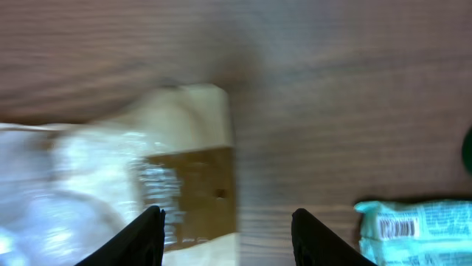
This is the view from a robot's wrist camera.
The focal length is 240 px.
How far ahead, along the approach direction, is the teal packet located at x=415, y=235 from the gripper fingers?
0.056 m ahead.

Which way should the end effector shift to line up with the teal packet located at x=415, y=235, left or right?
From what I can see, right.

